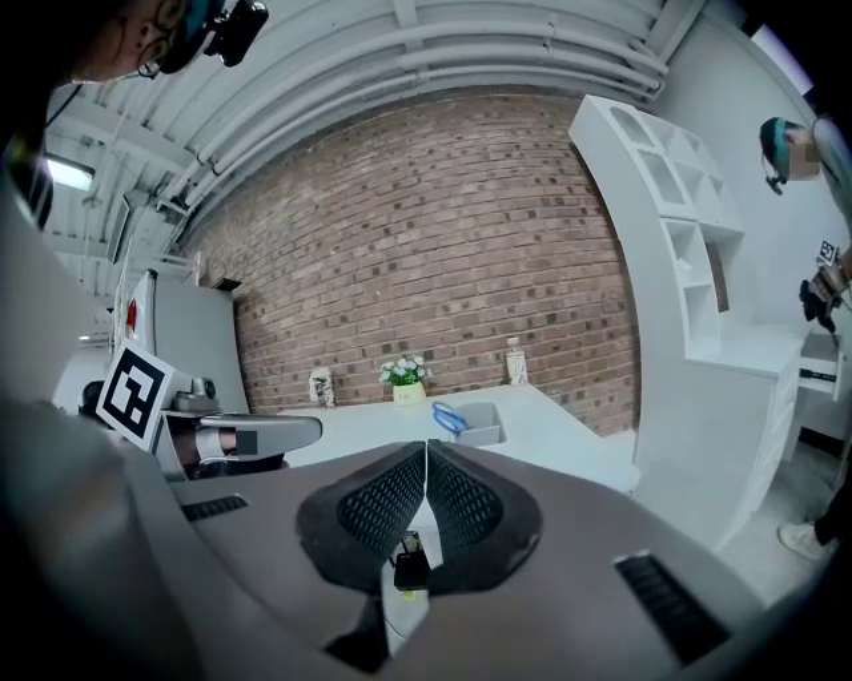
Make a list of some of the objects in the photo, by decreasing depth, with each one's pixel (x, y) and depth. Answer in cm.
1. white flower pot: [414, 394], 73.2 cm
2. blue scissors: [445, 415], 34.2 cm
3. gray plastic bin: [486, 428], 32.5 cm

